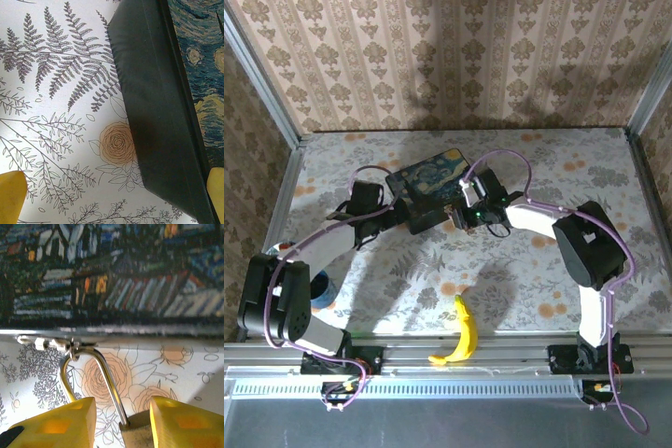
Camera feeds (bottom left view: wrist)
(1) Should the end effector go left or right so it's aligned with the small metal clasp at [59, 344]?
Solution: Left for the small metal clasp at [59, 344].
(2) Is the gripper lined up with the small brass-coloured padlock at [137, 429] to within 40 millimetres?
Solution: yep
